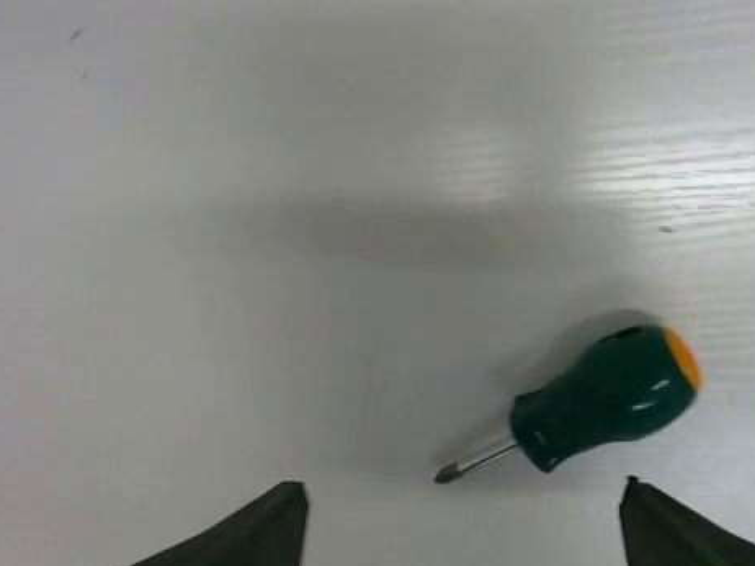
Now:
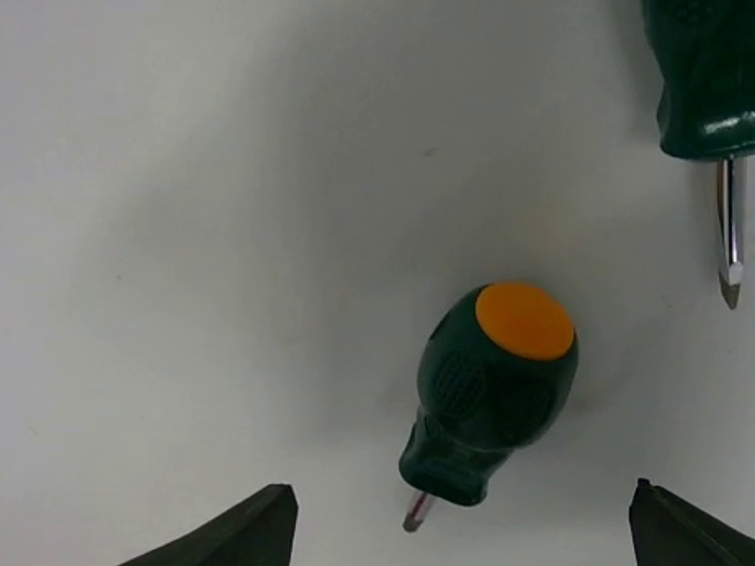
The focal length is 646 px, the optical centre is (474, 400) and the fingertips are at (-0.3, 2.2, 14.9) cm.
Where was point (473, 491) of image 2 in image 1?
[556, 459]
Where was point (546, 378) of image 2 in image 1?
[686, 397]
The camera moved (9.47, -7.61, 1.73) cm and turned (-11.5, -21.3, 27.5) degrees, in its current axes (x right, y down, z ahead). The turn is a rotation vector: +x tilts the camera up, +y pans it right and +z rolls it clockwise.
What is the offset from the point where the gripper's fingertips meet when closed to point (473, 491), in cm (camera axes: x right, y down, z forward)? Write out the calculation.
In image 1: (556, 459)
Lens distortion: small
With the camera's turn undone = (556, 459) rotated by (11.5, 21.3, -27.5) degrees = (806, 218)
Shift in x = 806 − 473 = 333 px
Pixels from centre = 806 − 474 = 332 px
Depth = (focal length × move right − pixels from centre × move ahead) / shift = (646 × 9.47 − 332 × 1.73) / 333 = (6117.62 − 574.36) / 333 = 5543.26 / 333 = 16.6 cm
Right of the camera = (x − centre x) × depth / focal length = (473 − 474) × 16.6 / 646 = 0.0 cm
Down from the camera = (y − centre y) × depth / focal length = (491 − 400) × 16.6 / 646 = 2.3 cm
Offset = (right, down, depth) − fingertips = (0.0, 2.3, 16.6) − (-0.3, 2.2, 14.9) = (0.3, 0.1, 1.7) cm
Is that point where the fingertips would close? maybe
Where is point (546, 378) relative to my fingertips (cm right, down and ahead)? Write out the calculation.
In image 1: (686, 397)
Lens distortion: small
With the camera's turn undone = (686, 397) rotated by (11.5, 21.3, -27.5) degrees = (942, 60)
Shift in x = 942 − 546 = 396 px
Pixels from centre = 942 − 474 = 468 px
Depth = (focal length × move right − pixels from centre × move ahead) / shift = (646 × 9.47 − 468 × 1.73) / 396 = (6117.62 − 809.64) / 396 = 5307.98 / 396 = 13.4 cm
Right of the camera = (x − centre x) × depth / focal length = (546 − 474) × 13.4 / 646 = 1.5 cm
Down from the camera = (y − centre y) × depth / focal length = (378 − 400) × 13.4 / 646 = -0.5 cm
Offset = (right, down, depth) − fingertips = (1.5, -0.5, 13.4) − (-0.3, 2.2, 14.9) = (1.8, -2.7, -1.5) cm
Is that point where the fingertips would close? no
